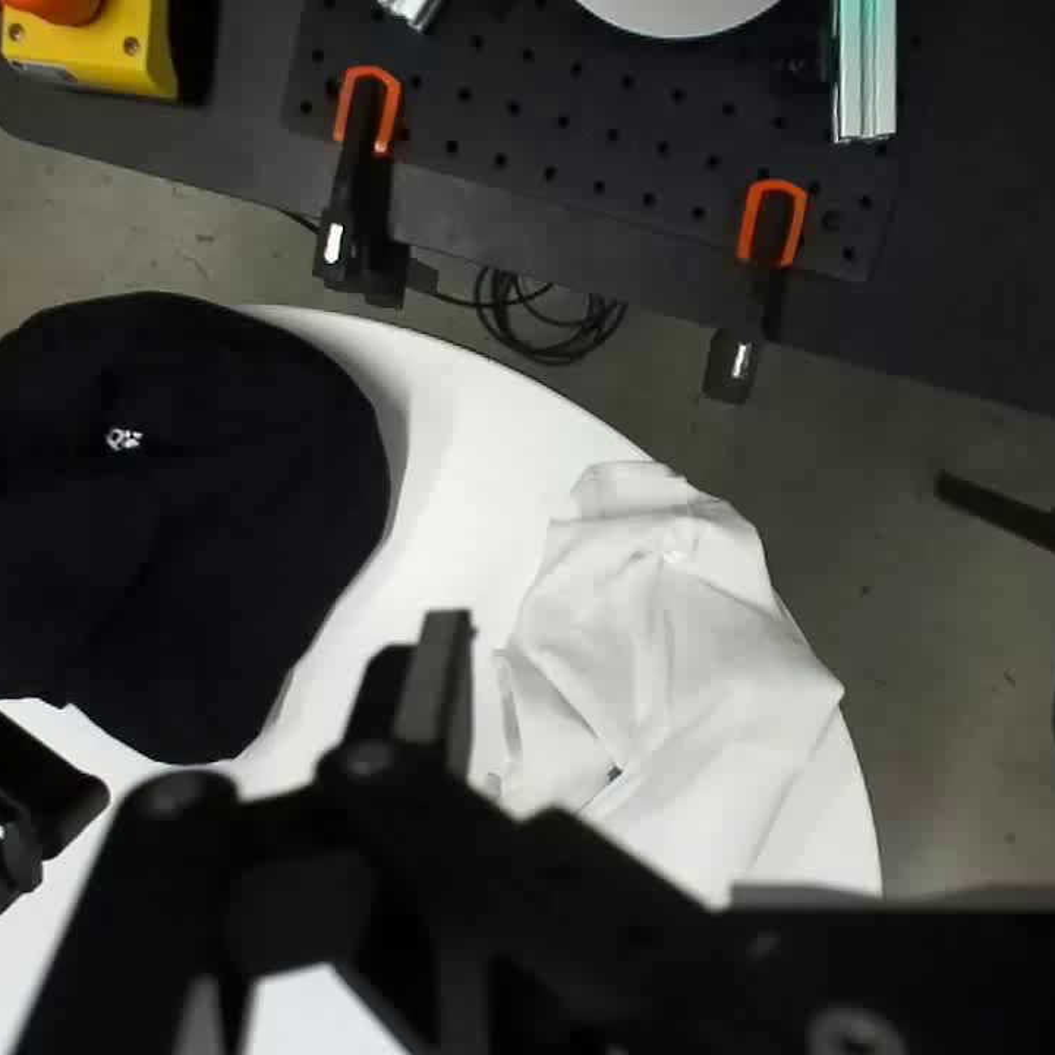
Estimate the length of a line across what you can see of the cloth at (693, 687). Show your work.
Physical size: about 20.0 cm
Opposite edges: (522, 608), (818, 745)
Size in pixels = sqrt((818 - 522)^2 + (745 - 608)^2) = 326 px
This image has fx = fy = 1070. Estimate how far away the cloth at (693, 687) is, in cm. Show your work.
Depth = focal length * physical size / size in pixels = 1070 * 20.0 / 326 = 65.6 cm
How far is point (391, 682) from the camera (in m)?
0.141
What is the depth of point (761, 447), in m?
1.414
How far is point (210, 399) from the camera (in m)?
0.643
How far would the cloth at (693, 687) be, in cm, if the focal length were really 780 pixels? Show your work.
Depth = focal length * physical size / size in pixels = 780 * 20.0 / 326 = 47.9 cm
